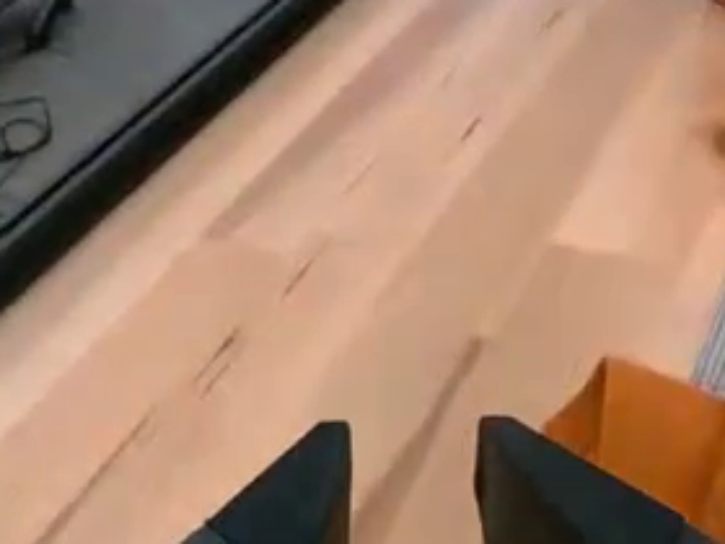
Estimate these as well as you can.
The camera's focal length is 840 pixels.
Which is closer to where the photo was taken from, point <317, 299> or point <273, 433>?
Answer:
Point <273, 433>
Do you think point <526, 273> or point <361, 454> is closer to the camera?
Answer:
Point <361, 454>
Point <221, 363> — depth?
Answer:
278 millimeters
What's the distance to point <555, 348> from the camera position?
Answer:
250 millimeters
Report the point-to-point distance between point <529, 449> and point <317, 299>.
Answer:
202 millimeters
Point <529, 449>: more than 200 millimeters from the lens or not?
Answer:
No
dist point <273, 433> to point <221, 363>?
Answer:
38 millimeters
